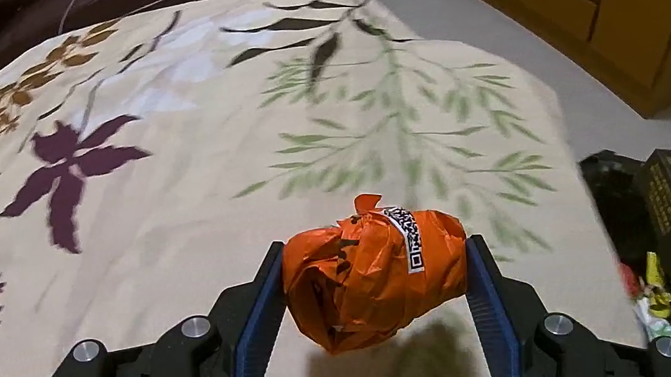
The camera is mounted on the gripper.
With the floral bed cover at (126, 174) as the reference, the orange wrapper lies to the right in the picture.
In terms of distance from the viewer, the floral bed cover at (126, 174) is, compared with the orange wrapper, farther.
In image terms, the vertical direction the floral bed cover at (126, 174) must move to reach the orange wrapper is down.
